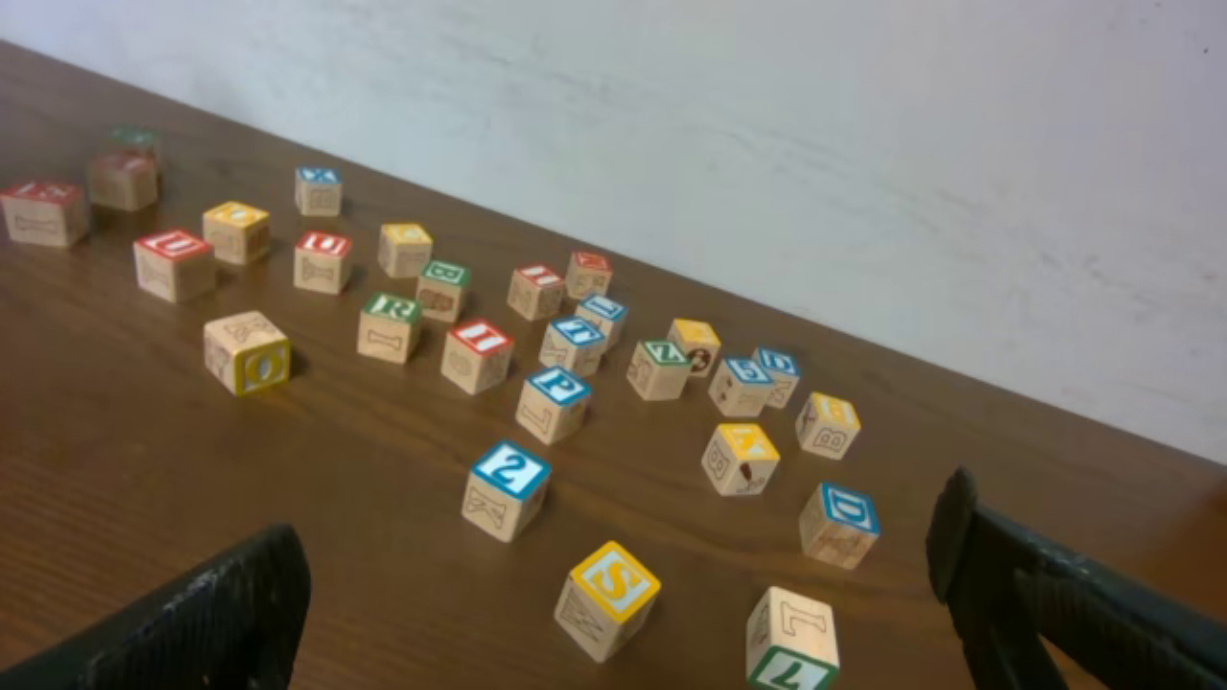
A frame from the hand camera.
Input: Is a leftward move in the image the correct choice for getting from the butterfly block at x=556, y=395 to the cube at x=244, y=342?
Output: Yes.
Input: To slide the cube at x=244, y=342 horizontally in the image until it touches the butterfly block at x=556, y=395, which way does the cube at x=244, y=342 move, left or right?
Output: Right.
